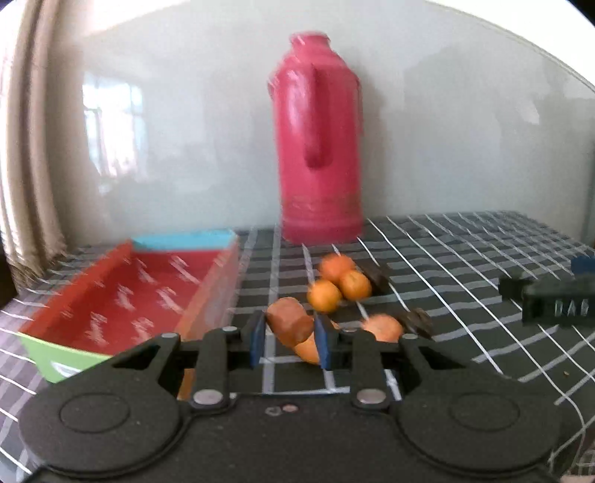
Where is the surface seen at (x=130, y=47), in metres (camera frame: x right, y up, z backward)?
(-0.374, 0.471, -0.426)

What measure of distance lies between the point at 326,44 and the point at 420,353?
485 mm

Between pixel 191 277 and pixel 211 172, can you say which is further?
pixel 211 172

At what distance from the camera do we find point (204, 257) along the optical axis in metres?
0.361

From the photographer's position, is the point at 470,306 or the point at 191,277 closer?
the point at 470,306

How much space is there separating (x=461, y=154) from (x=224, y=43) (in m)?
0.591

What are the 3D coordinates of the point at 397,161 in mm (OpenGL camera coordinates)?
(229, 195, -549)

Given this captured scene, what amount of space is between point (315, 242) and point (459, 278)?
0.760ft

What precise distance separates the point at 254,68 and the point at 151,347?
564 mm

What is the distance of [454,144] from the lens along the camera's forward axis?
53.6 centimetres

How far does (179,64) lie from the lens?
45.8 cm

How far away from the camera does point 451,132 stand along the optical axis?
526 mm

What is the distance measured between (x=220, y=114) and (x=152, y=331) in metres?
0.444

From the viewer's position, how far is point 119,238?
582 millimetres

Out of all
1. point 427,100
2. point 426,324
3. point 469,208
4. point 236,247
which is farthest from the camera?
point 469,208

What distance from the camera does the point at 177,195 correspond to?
1.831 ft

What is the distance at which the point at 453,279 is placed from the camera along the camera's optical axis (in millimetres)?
311

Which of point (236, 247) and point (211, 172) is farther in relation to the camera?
point (211, 172)

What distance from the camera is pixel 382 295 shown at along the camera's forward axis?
296mm

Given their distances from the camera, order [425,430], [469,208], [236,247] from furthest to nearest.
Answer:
[469,208] → [236,247] → [425,430]

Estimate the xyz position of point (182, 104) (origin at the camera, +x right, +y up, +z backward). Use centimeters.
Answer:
(-23.1, 31.0, -49.1)

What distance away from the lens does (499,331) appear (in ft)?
0.679

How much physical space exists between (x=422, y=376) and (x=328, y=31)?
62.9 centimetres
